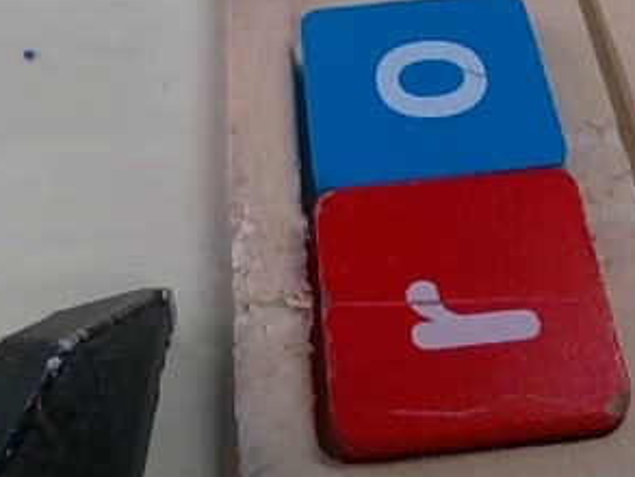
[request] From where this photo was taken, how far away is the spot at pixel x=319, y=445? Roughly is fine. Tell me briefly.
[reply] 9 cm, roughly.
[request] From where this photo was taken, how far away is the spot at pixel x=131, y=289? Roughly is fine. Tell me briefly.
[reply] 11 cm, roughly.
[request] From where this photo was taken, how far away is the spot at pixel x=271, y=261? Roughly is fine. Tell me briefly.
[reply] 10 cm, roughly.
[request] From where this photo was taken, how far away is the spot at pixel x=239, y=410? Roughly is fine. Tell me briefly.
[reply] 9 cm, roughly.
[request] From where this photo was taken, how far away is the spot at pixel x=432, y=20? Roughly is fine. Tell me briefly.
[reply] 11 cm, roughly.
